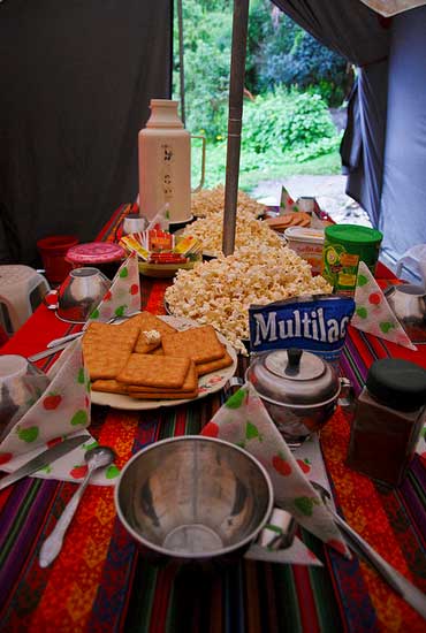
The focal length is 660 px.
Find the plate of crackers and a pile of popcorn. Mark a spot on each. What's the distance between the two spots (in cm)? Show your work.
Plate of crackers: pixel (156, 361), depth ~ 78.1 cm
Pile of popcorn: pixel (241, 288), depth ~ 94.0 cm
Offset in the image plane ~ 14.3 cm
Depth offset = 94.0 - 78.1 = 15.9 cm
Straight-line distance = sqrt(offset in the image plane**2 + depth offset**2) = sqrt(14.3**2 + 15.9**2) = 21.4 cm
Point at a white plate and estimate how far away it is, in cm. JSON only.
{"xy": [203, 381], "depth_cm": 78.5}
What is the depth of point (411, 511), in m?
0.632
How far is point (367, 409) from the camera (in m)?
0.643
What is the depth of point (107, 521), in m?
0.616
